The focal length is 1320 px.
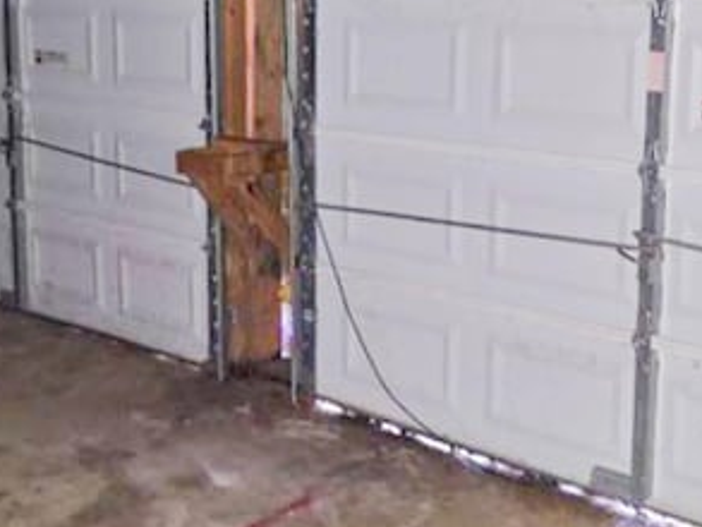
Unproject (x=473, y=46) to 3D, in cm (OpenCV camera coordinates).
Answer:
(38, -68, 420)

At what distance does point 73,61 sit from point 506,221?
235 cm

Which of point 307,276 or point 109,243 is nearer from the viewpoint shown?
point 307,276

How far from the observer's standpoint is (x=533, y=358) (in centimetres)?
425

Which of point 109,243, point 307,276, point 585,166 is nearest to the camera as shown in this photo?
point 585,166

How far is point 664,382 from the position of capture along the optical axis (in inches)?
155

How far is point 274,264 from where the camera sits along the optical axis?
17.4ft

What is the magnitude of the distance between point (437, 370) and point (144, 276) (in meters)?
1.65

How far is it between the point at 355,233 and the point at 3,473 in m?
1.47

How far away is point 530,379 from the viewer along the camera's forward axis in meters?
4.27

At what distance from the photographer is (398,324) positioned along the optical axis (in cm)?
461

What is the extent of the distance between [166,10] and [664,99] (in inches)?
89.1

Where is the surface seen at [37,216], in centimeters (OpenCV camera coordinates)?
(-145, -22, 606)

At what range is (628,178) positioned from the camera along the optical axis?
12.8 ft

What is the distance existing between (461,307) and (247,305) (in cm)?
119

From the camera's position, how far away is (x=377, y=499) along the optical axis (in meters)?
4.14

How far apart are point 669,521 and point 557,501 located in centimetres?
35

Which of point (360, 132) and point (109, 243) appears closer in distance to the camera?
point (360, 132)

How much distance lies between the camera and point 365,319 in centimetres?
473

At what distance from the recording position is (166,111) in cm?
537

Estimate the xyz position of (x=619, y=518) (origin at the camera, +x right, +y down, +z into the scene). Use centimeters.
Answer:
(82, 78, 404)

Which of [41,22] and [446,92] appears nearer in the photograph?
[446,92]

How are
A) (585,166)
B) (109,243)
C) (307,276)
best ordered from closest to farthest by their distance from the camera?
1. (585,166)
2. (307,276)
3. (109,243)
